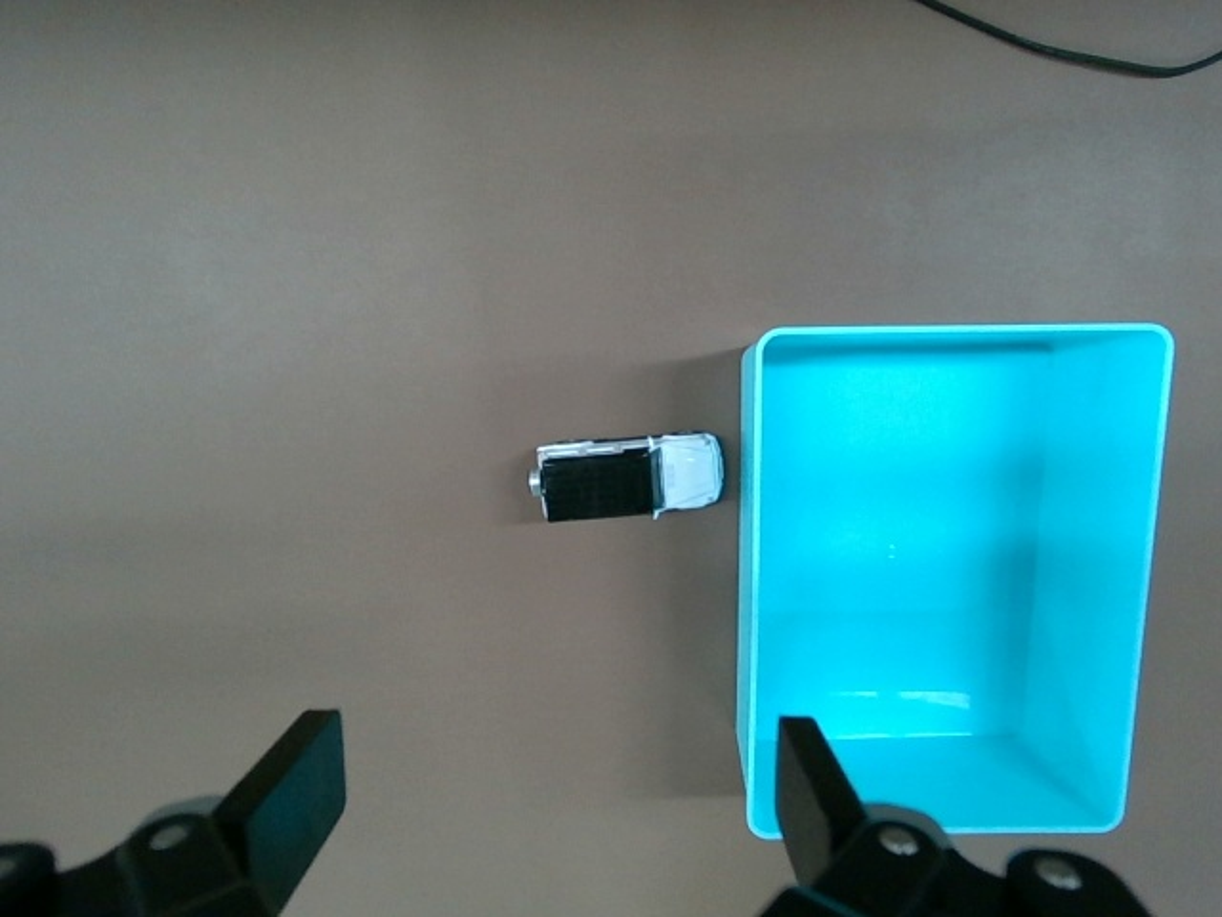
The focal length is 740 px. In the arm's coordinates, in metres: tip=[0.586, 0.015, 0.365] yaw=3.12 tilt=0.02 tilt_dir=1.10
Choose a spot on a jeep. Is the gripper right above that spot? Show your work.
Jeep: pixel (625, 482)
Where the gripper would land: (599, 483)
Error right in the picture ≈ 0.017 m
Error up in the picture ≈ 0.000 m
Picture right, in the arm's axes = (cos(yaw), sin(yaw)) = (cos(3.12), sin(3.12)) = (-1.000, 0.022)
Picture up, in the arm's axes = (-sin(yaw), cos(yaw)) = (-0.022, -1.000)
Move = error right × picture right + error up × picture up = 0.017 × (-1.000, 0.022) + 0.000 × (-0.022, -1.000) = (-0.017, 0.000) m
Target = tip + move = (0.586, 0.015) + (-0.017, 0.000) = (0.569, 0.015) m
Distance to move = √((-0.017)² + 0.000²) = 0.017 m
Lined up (within 0.02 m)? 0.017 < 0.02, so yes
